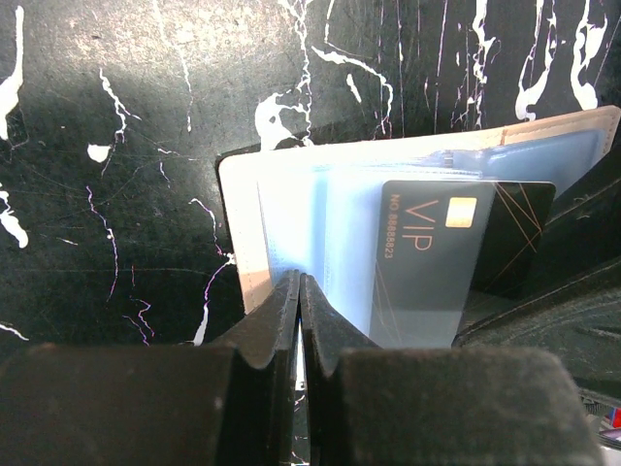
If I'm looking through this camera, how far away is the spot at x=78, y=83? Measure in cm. It's about 10.7 cm away.
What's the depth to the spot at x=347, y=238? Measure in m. The depth is 0.147 m.
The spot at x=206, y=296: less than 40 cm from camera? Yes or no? Yes
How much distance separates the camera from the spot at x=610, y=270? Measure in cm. Roughly 10.0 cm.
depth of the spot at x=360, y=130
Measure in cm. It's about 14.9 cm away.
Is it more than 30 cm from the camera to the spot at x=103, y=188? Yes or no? No
